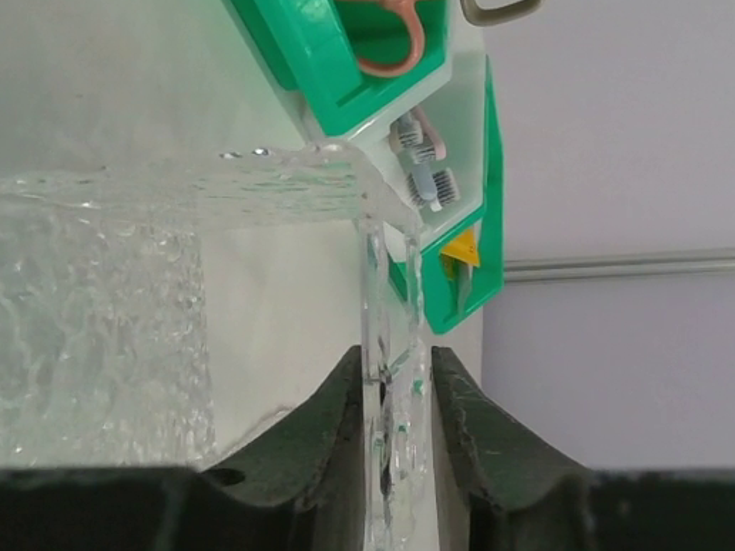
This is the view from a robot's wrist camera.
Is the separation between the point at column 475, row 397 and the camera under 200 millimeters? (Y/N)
Y
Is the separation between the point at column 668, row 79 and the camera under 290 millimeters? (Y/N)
N
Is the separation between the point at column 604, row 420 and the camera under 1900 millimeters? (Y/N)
Y
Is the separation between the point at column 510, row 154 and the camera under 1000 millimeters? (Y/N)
Y
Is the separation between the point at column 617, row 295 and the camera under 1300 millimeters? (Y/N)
Y
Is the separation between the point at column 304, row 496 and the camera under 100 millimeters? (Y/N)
Y
